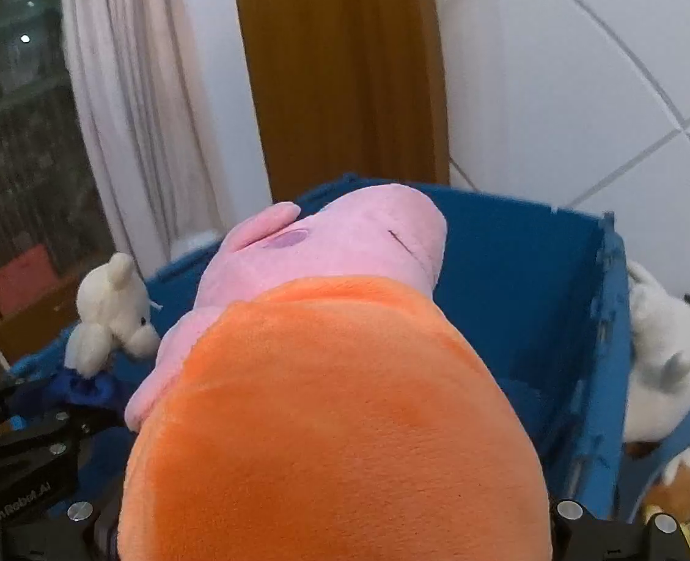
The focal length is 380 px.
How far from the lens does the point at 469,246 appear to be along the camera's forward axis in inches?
20.49

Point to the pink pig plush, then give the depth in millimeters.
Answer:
[333,459], 56 millimeters

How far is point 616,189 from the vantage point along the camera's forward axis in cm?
50.4

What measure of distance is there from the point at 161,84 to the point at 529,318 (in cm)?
131.5

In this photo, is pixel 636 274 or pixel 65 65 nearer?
pixel 636 274

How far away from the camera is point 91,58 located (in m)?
0.808

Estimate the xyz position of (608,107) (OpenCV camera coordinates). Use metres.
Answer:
(0.423, -0.293, 0.452)

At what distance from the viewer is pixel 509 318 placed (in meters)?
0.524

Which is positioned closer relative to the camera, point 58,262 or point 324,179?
point 324,179

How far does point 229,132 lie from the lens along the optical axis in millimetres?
1158

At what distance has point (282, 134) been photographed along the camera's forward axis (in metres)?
0.768

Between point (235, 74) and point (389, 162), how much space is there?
0.677 m

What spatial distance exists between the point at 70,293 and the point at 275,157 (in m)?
0.903

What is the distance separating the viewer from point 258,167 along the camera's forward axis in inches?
44.81

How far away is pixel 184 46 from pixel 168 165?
18.39 inches

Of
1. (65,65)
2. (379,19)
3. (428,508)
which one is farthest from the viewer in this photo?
(65,65)

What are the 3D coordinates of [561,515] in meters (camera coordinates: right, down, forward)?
(0.052, 0.052, 0.064)

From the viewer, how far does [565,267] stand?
44.1 cm
